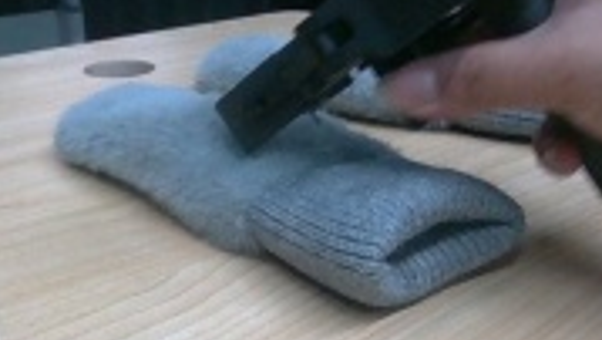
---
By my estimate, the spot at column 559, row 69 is 21 cm from the camera.
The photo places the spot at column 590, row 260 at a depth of 28 cm.
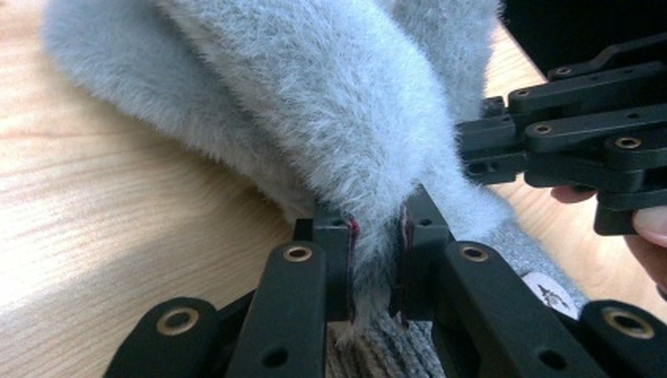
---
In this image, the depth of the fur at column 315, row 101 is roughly 9 cm.
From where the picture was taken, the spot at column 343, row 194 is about 9 cm away.
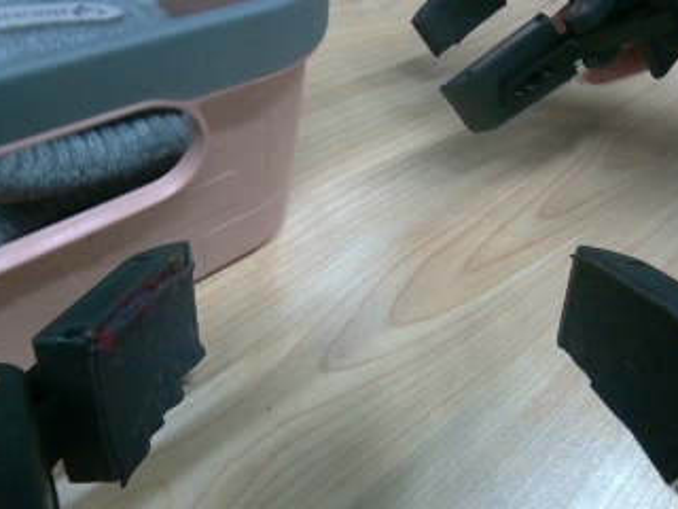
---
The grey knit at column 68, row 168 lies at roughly 11 cm from the camera.
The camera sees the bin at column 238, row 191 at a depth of 13 cm.
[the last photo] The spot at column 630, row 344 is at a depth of 8 cm.
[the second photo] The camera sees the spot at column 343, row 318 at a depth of 8 cm.
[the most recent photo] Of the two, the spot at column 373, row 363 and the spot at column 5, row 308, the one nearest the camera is the spot at column 5, row 308.
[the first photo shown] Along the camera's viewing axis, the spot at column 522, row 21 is 23 cm out.
